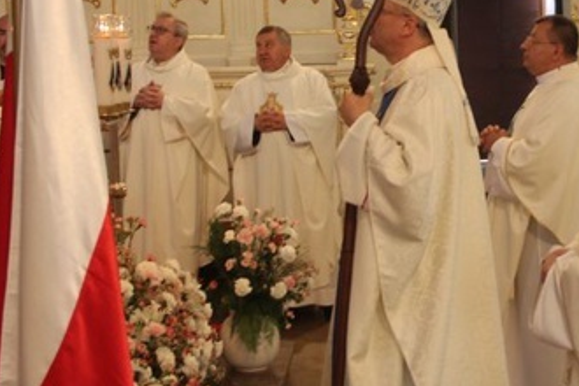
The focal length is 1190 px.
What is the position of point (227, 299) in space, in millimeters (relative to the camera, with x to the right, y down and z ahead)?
(-285, 492, 5668)

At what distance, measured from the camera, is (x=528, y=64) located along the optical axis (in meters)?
5.30

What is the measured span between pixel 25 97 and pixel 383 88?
2.05m

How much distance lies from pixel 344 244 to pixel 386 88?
0.58 m

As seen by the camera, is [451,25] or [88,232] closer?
[88,232]

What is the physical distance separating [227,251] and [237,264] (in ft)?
0.26

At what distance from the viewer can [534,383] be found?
211 inches

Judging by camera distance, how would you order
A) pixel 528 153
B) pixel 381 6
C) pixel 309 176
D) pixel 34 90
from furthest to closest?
pixel 309 176, pixel 528 153, pixel 381 6, pixel 34 90

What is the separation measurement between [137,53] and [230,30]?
2.45 ft

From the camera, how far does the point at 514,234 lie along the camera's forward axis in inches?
212

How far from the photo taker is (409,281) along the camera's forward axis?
3.85 meters

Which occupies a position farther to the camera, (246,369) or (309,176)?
(309,176)

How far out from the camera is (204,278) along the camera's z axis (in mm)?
6959

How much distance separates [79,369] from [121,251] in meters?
1.85

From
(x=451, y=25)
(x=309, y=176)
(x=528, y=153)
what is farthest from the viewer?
(x=451, y=25)

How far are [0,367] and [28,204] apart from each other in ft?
0.99

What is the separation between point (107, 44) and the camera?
3970 mm

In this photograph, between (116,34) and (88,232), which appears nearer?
(88,232)

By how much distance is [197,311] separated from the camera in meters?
4.42

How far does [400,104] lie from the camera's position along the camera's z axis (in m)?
3.86

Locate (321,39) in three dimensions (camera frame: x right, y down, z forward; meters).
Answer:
(0.26, -1.22, 9.43)

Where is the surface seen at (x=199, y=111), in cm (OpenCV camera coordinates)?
(-59, -54, 790)

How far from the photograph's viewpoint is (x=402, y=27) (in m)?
3.90
